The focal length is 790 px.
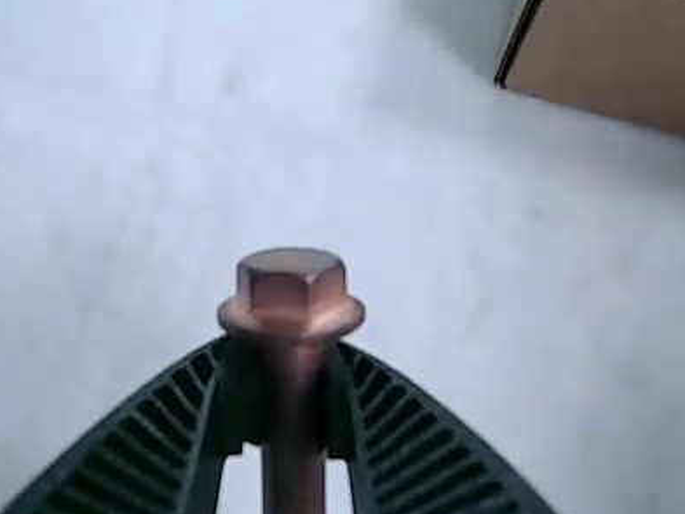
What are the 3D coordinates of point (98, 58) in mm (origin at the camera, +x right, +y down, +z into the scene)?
(-69, -56, 221)

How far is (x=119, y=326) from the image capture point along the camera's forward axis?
189 mm

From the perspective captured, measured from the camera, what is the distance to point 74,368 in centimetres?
18.4

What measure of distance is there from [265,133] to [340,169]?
0.023 meters

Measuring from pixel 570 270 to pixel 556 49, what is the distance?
59 mm

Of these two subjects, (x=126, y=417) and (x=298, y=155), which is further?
(x=298, y=155)

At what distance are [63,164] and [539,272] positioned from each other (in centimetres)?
12.8

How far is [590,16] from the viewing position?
0.642ft

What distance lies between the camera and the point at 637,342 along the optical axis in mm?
199

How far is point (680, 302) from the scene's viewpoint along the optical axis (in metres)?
0.205

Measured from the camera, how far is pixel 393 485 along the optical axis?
97 mm

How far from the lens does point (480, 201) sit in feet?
0.699

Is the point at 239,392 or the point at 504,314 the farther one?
the point at 504,314

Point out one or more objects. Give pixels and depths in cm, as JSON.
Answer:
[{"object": "bolt", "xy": [293, 305], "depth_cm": 12.3}]

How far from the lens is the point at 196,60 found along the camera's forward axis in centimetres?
22.5

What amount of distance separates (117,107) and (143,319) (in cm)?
6.3

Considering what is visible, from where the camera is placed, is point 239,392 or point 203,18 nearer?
point 239,392

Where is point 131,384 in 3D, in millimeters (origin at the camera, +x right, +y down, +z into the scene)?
(-49, 30, 183)
